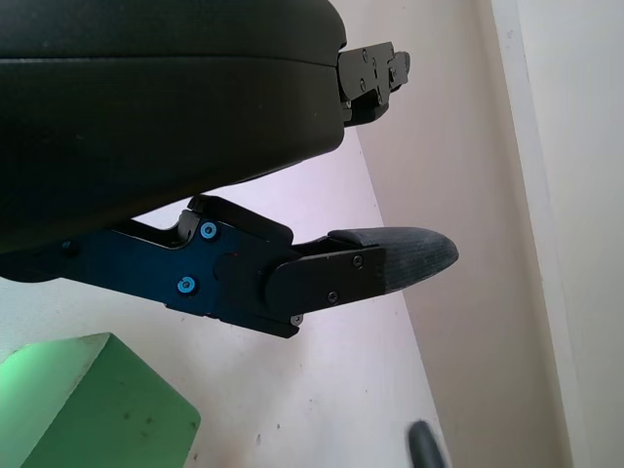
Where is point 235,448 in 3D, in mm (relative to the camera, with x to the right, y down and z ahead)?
(-39, 114, 198)

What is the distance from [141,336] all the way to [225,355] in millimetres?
55

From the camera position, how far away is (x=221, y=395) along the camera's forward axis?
19.8 cm

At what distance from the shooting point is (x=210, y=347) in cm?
19.9

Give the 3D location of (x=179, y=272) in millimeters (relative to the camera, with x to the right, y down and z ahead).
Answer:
(-27, 9, 78)

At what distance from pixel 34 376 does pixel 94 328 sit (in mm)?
42

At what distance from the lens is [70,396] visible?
9.0cm

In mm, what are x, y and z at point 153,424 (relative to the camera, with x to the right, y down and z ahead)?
(-44, 54, 106)

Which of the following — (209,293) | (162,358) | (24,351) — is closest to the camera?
(209,293)

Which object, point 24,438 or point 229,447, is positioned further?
point 229,447

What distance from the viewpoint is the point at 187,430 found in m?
0.116

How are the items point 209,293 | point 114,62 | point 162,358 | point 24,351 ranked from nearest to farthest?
point 114,62 < point 209,293 < point 24,351 < point 162,358

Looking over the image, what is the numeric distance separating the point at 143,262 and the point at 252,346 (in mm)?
166

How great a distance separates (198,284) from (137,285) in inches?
0.46

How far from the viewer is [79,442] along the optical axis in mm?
89

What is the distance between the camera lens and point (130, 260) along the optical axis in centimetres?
7.3

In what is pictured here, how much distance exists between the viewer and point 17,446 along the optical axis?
8.5 cm

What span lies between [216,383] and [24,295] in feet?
0.333

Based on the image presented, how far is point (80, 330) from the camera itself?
142 mm

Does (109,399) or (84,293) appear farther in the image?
(84,293)

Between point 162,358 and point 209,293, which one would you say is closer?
point 209,293

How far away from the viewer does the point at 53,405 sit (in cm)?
9.0
